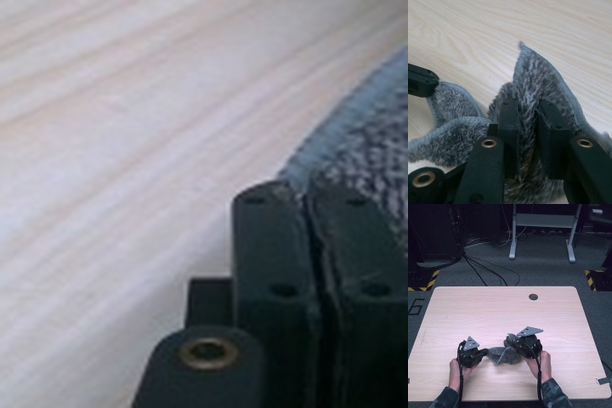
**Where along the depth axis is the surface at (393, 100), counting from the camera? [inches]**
About 4.1 inches.

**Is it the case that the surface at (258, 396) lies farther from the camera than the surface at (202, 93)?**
Nope.

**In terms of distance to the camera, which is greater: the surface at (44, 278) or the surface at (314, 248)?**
The surface at (44, 278).

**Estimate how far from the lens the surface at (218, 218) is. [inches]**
About 5.8 inches.

